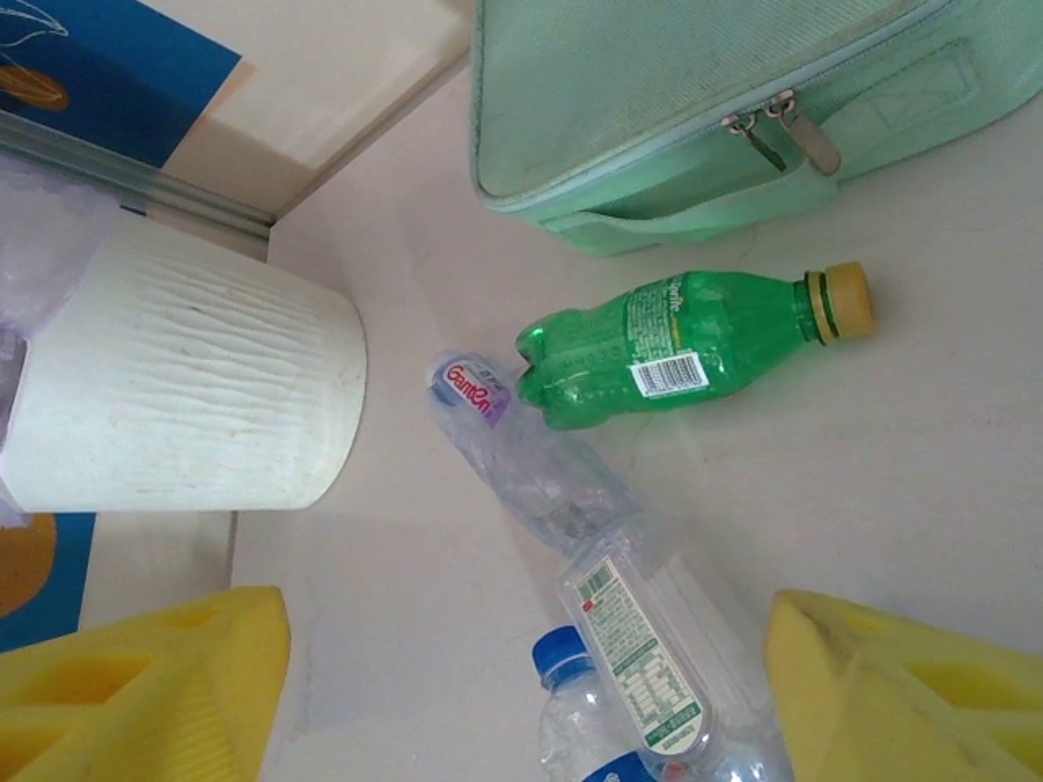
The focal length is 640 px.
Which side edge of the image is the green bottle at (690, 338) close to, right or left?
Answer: right
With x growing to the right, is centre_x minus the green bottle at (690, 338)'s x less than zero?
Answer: yes
